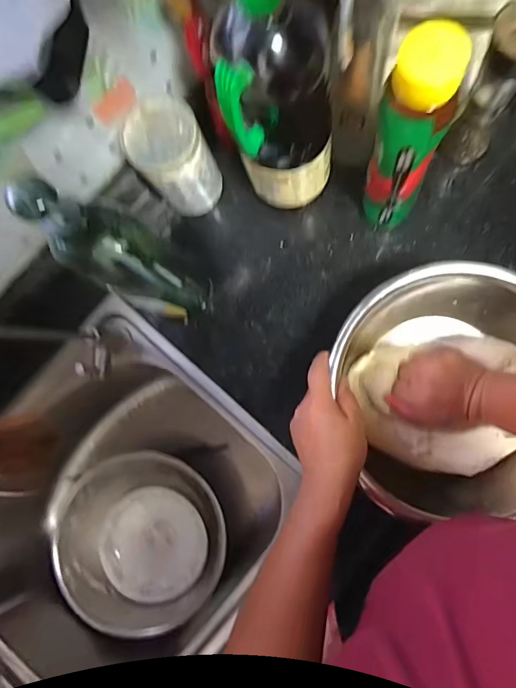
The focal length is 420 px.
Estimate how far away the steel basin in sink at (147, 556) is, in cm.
68.2
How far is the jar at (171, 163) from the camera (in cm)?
50.5
